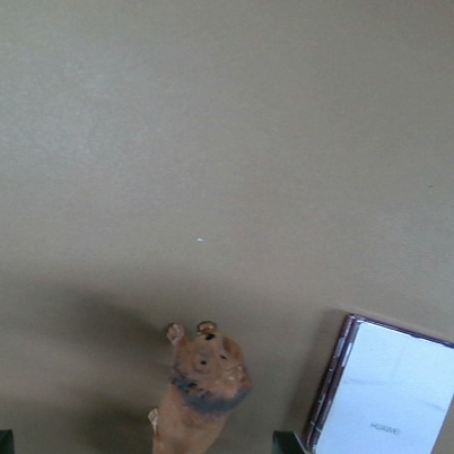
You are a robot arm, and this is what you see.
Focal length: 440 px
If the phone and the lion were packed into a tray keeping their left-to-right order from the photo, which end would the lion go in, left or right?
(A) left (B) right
A

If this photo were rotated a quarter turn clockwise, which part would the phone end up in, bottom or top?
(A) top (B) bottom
B

